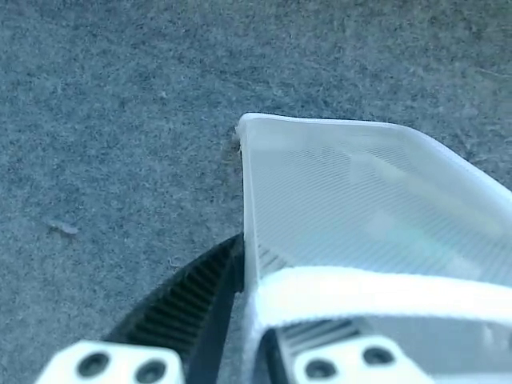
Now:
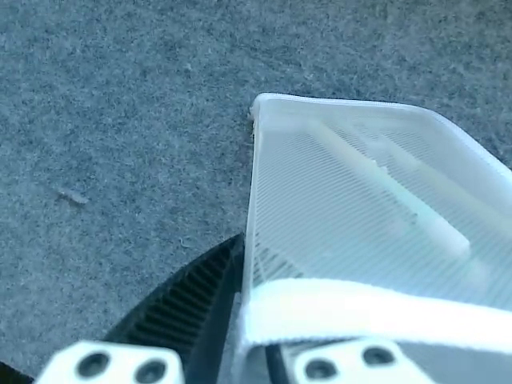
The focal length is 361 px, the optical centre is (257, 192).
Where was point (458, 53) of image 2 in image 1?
[416, 57]
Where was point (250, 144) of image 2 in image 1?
[229, 161]
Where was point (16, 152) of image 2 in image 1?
[7, 190]
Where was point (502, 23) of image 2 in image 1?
[454, 25]
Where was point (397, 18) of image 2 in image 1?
[354, 30]
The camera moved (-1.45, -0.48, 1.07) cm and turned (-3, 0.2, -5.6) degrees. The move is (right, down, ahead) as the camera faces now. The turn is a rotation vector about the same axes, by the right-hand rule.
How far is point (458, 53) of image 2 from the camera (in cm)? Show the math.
Same point in image 1: (416, 57)
Lens distortion: small
Without the rotation = (416, 57) rotated by (3, -0.2, 5.6) degrees = (431, 52)
Parallax in x = 431 - 458 = -27 px
Pixels from centre = 431 - 257 = 174 px
Depth = (focal length · move right - pixels from centre · move ahead) / parallax = (361 · (-1.45) - 174 · 1.07) / (-27) = (-523.45 - 186.18) / (-27) = -709.63 / (-27) = 26.3 cm
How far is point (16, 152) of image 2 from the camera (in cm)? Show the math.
Same point in image 1: (7, 190)
Lens distortion: small
Without the rotation = (7, 190) rotated by (3, -0.2, 5.6) degrees = (7, 146)
Parallax in x = 7 - 16 = -9 px, too small to triangulate
Estimated depth ≈ 26.4 cm
